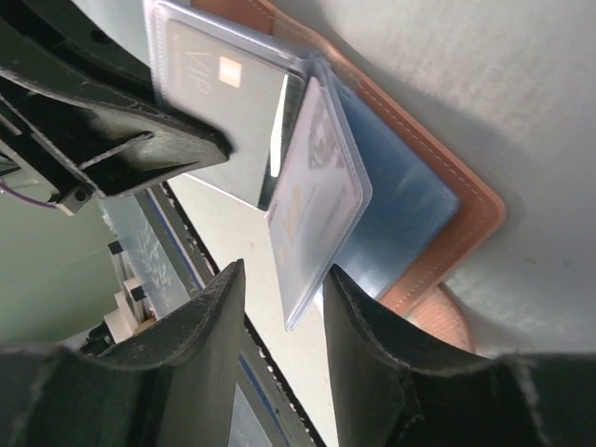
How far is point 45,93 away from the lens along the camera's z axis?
16.6 centimetres

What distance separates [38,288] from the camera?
1.666 meters

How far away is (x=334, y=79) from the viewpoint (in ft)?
0.432

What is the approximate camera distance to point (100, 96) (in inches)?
6.70

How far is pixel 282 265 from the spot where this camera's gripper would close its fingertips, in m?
0.026

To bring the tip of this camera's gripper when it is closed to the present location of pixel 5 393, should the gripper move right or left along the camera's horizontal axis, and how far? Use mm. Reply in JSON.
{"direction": "left", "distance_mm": 17}

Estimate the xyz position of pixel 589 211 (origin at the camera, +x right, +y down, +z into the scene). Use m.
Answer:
(0.064, -0.003, 0.090)

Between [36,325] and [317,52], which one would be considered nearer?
[317,52]

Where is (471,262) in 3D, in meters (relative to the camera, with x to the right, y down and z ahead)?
(0.052, 0.012, 0.121)

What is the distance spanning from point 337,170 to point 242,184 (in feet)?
0.283

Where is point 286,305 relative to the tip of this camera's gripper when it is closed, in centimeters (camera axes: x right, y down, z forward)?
(0.1, 1.8, 2.0)

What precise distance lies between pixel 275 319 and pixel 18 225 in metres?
1.537

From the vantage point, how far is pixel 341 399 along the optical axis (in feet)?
0.327

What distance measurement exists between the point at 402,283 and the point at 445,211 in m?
0.035

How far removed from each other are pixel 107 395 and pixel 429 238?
0.327 ft

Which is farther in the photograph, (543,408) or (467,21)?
(467,21)

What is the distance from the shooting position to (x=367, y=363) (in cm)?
7.1

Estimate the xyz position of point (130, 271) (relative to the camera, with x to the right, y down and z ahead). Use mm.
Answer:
(-397, 114, 939)

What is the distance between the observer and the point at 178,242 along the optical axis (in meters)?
0.422

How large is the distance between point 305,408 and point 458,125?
248 mm

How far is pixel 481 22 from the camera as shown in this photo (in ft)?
0.305

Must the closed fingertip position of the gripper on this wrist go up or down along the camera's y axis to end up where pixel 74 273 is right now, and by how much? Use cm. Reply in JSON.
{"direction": "down", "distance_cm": 20.2}

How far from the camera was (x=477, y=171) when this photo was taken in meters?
0.108

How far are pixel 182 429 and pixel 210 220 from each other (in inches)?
10.12

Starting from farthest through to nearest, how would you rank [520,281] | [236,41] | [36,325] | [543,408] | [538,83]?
[36,325], [236,41], [520,281], [538,83], [543,408]

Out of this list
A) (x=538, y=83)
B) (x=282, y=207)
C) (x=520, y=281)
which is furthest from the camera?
(x=282, y=207)

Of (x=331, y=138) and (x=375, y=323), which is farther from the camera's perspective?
(x=331, y=138)
